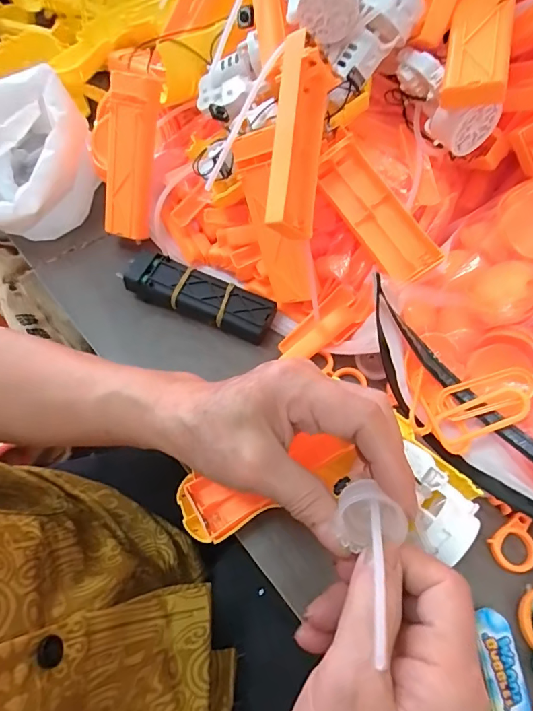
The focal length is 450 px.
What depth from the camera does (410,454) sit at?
0.803 feet

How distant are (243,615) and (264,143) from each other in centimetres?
32.0

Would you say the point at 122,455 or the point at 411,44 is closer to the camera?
the point at 411,44

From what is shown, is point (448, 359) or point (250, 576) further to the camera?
point (250, 576)

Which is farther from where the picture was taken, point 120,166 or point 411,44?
point 120,166

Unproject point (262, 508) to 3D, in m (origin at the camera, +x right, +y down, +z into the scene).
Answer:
(-0.002, 0.086, 0.252)

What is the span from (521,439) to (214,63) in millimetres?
299

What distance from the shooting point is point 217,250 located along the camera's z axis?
336 mm

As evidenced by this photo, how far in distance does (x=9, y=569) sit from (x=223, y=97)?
30.0cm

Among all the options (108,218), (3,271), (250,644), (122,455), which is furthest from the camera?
(3,271)

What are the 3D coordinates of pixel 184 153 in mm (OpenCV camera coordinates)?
(-62, -152, 336)

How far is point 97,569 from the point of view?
0.26 meters

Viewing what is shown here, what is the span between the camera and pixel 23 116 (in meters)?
0.37

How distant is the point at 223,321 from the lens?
31.4cm

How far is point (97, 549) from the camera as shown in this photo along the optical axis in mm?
273

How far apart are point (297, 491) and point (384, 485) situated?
37 mm

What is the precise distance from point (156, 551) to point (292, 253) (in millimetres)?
234

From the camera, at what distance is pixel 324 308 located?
1.001ft

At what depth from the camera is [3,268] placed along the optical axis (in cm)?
57.5

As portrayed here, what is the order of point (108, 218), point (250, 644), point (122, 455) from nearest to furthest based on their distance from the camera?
point (250, 644) < point (108, 218) < point (122, 455)

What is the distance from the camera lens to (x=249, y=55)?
0.956ft

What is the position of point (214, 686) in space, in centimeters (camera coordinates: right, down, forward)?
(-3.3, 21.1, 28.4)

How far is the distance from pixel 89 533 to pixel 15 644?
93 millimetres
